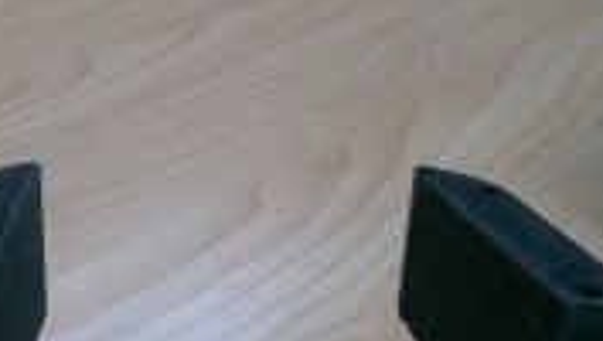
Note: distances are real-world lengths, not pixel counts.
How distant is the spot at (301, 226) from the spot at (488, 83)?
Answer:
158 mm
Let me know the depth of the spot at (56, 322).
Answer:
223 mm
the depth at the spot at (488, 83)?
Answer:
397 mm
